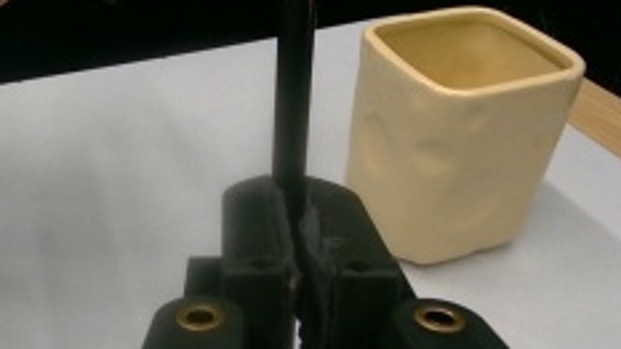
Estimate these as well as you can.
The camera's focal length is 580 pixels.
Report the longest visible dimension of the cup. [centimetres] A rough figure will do.
Answer:
13 cm
Not the length, the width: how wide is the cup? [centimetres] A rough figure will do.
Answer:
9 cm
Please tell me the depth of the cup as seen from the camera. [centimetres] A rough figure will do.
Answer:
26 cm
